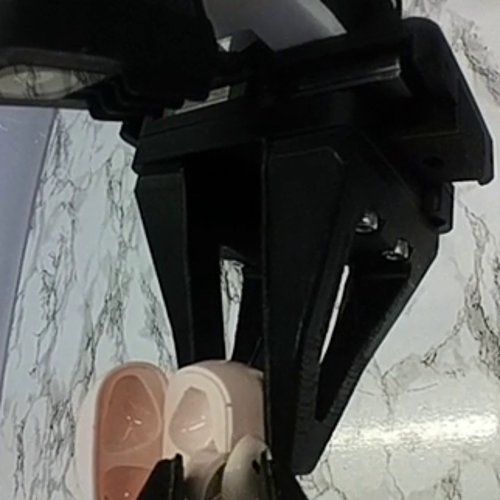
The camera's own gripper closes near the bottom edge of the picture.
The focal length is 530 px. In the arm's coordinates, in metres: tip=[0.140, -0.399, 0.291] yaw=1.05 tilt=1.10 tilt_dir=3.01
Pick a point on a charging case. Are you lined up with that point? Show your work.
Charging case: pixel (199, 415)
Where the gripper would land, going straight down: (251, 482)
Gap right in the picture ≈ -0.011 m
Gap up in the picture ≈ 0.015 m
Picture right, in the arm's axes = (cos(yaw), sin(yaw)) = (cos(1.05), sin(1.05)) = (0.498, 0.867)
Picture up, in the arm's axes = (-sin(yaw), cos(yaw)) = (-0.867, 0.498)
Move = gap right × picture right + gap up × picture up = -0.011 × (0.498, 0.867) + 0.015 × (-0.867, 0.498) = (-0.018, -0.002) m
Target = tip + move = (0.140, -0.399) + (-0.018, -0.002) = (0.122, -0.401) m
Distance to move = √((-0.018)² + (-0.002)²) = 0.018 m
Lined up (within 0.02 m)? 0.018 < 0.02, so yes
